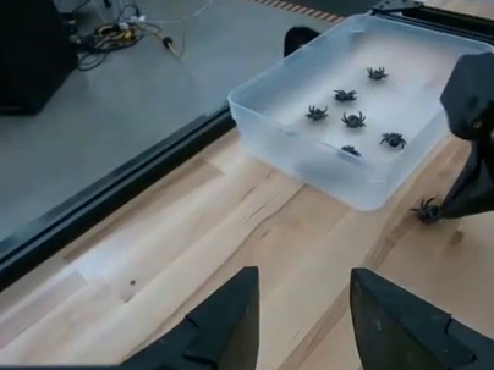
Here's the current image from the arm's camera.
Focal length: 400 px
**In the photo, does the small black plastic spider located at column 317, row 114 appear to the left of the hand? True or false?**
False

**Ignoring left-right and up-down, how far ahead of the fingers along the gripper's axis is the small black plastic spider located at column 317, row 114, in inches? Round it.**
15in

